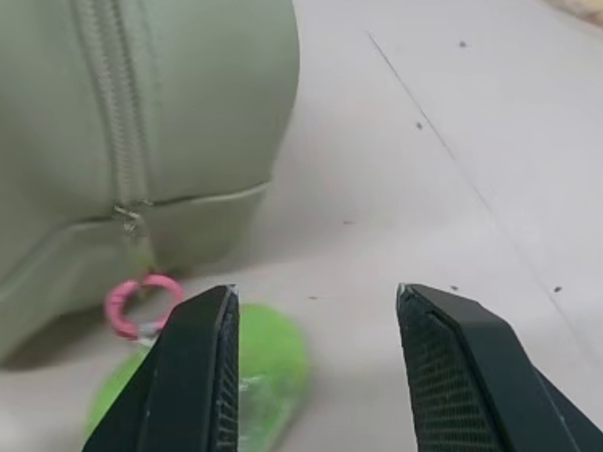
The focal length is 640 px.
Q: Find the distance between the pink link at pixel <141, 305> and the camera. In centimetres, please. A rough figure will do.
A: Approx. 23 centimetres.
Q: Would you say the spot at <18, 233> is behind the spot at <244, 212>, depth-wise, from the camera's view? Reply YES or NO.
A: NO.
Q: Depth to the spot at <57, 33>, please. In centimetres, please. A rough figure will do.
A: Approx. 14 centimetres.
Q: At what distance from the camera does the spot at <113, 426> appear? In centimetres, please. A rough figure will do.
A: Approx. 7 centimetres.
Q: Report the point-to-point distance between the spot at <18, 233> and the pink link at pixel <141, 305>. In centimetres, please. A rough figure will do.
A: Approx. 7 centimetres.
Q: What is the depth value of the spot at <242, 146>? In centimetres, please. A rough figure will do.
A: Approx. 18 centimetres.
